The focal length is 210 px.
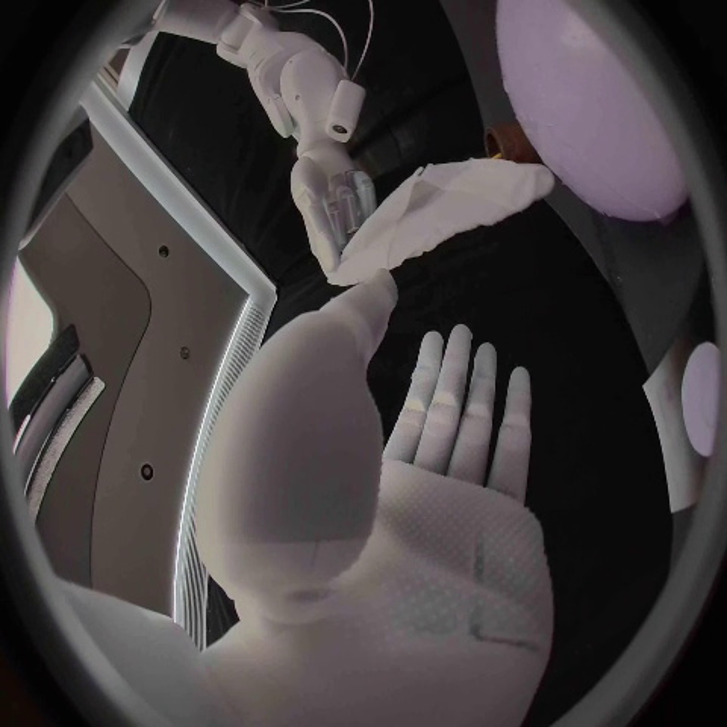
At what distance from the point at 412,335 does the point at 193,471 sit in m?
1.39

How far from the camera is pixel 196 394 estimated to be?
1.03 meters

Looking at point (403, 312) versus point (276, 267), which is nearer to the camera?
point (403, 312)

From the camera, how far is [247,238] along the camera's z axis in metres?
1.26

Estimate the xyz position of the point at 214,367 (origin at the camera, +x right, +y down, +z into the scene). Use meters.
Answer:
(-1.003, 0.011, 1.147)

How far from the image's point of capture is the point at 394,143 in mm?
785

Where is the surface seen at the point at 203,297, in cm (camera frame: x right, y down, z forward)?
(-108.0, -36.2, 109.4)

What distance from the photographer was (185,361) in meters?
0.98

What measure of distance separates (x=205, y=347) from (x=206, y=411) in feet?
1.09

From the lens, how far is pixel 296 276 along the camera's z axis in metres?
1.46

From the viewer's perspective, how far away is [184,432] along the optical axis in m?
0.94

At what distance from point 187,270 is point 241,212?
0.48m

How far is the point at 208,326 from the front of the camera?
3.685ft

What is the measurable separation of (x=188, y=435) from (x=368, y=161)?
1.64 meters

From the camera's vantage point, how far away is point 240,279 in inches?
51.93

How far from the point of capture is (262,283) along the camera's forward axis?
1.47m

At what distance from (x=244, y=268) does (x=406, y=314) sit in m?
1.31

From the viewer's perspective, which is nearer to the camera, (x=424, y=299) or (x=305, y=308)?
(x=424, y=299)

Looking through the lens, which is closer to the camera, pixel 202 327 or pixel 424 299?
pixel 424 299

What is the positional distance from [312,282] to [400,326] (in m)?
0.83

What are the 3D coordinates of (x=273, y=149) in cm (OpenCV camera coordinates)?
(-48.4, -91.1, 78.8)
